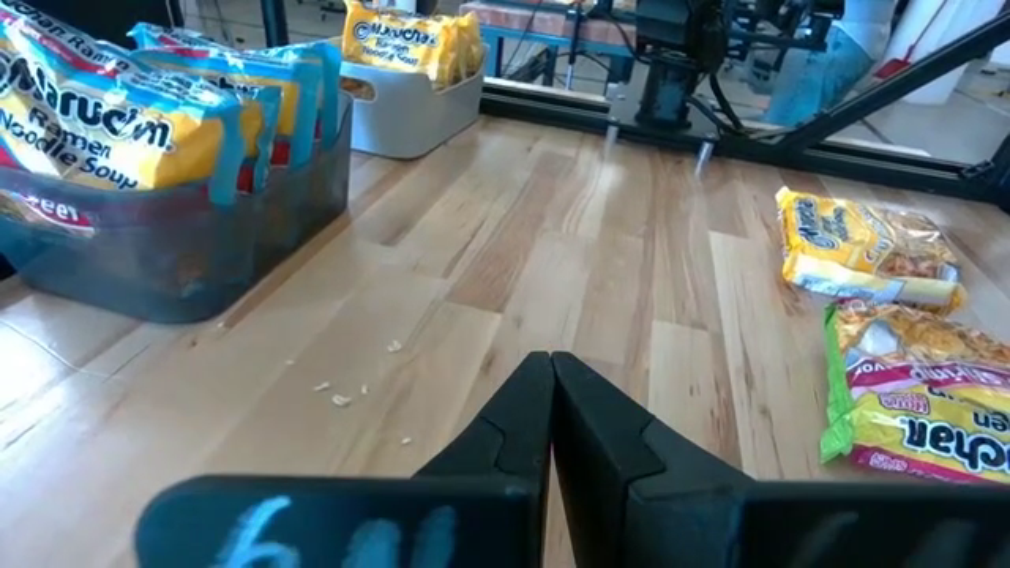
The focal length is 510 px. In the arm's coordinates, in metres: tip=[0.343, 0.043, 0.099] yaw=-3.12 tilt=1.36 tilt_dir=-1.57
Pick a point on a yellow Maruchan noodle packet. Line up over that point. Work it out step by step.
Yellow Maruchan noodle packet: pixel (868, 253)
Where the gripper would land: below the picture
Gap right in the picture ≈ 0.246 m
Gap up in the picture ≈ 0.227 m
Picture right, in the arm's axes = (cos(yaw), sin(yaw)) = (cos(-3.12), sin(-3.12)) = (-1.000, -0.022)
Picture up, in the arm's axes = (-sin(yaw), cos(yaw)) = (0.022, -1.000)
Move = gap right · picture right + gap up · picture up = 0.246 · (-1.000, -0.022) + 0.227 · (0.022, -1.000) = (-0.241, -0.232) m
Goal = tip + move = (0.343, 0.043) + (-0.241, -0.232) = (0.102, -0.189) m
Distance to move = √((-0.241)² + (-0.232)²) = 0.335 m
Lined up before moving (within 0.02 m)? 0.335 ≥ 0.02, so no
